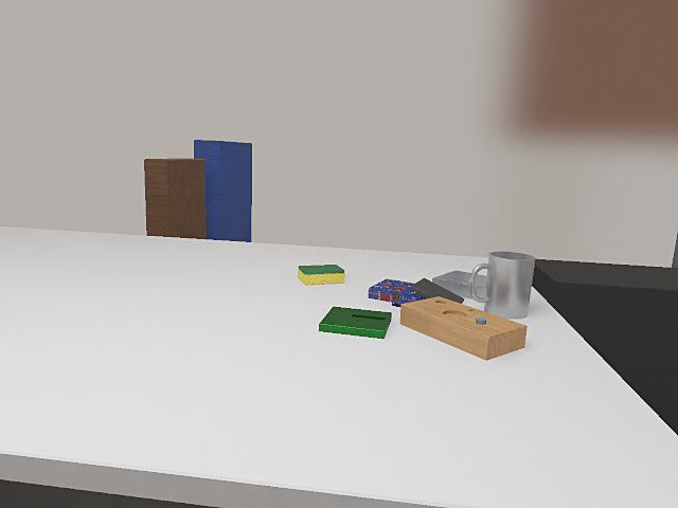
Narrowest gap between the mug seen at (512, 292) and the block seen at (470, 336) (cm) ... 5.3
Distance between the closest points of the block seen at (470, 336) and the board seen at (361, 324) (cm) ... 1.5
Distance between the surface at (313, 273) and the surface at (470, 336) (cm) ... 40.9
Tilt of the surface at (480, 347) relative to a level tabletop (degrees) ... 90
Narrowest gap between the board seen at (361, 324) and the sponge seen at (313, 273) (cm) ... 18.2
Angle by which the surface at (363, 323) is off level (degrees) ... 1
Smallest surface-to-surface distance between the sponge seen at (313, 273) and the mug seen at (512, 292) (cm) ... 27.5
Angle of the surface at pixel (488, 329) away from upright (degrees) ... 89
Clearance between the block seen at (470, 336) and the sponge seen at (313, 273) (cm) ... 24.8
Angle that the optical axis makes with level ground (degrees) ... 11
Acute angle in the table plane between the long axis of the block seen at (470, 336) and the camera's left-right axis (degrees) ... 53
